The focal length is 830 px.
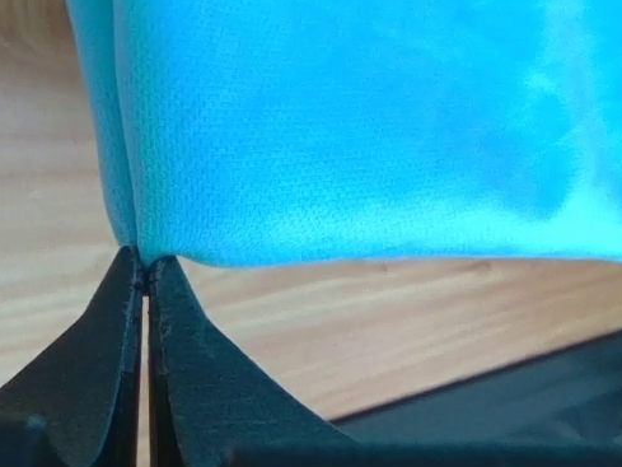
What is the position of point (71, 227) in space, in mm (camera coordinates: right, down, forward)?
(-67, -2, 225)

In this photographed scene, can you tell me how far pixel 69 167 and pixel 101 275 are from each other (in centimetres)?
3.8

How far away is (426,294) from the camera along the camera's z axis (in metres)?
0.35

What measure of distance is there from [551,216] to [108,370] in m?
0.17

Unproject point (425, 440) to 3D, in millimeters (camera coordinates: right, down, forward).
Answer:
(4, 8, 35)

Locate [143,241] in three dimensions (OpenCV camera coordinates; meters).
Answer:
(-0.031, 0.001, 0.148)

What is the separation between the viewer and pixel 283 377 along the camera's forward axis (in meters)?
0.31

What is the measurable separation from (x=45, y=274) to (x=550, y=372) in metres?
0.28

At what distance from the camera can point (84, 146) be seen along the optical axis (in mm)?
217

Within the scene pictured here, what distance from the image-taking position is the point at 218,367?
92mm

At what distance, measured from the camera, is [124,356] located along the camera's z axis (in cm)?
9.3

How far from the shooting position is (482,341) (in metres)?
0.39

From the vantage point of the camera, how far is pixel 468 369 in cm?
39.1

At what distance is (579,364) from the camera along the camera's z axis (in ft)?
1.48

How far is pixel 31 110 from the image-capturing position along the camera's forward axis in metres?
0.20
